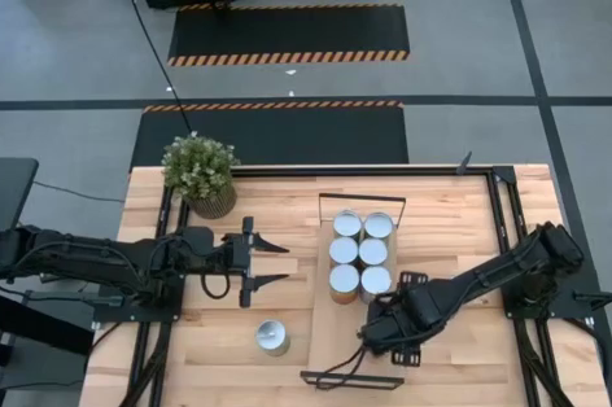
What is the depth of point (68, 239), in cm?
72.6
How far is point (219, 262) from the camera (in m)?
0.802
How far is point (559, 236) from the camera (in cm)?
67.4
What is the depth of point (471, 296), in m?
0.627
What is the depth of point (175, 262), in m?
0.764
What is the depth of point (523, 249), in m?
0.632
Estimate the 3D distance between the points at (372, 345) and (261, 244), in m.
0.310
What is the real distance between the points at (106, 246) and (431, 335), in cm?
59.1
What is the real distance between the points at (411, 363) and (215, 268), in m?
0.415
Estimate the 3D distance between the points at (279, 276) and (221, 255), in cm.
12.3
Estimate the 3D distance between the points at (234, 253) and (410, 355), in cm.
38.2
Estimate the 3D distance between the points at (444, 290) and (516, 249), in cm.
12.9
